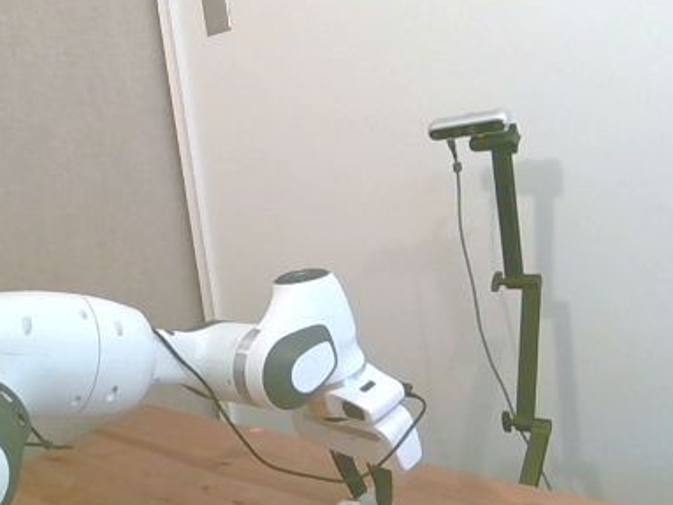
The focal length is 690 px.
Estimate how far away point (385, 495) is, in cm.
88.7
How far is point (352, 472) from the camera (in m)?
0.930
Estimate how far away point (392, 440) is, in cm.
79.4
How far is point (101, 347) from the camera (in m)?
0.572
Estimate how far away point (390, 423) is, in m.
0.798
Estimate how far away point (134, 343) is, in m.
0.593
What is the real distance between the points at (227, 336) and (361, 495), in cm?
32.1
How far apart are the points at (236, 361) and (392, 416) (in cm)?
19.7
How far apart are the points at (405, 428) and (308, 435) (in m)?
0.176
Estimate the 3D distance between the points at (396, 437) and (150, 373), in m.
0.327
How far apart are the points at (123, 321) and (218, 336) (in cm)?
22.0
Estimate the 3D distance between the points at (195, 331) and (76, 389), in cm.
26.9
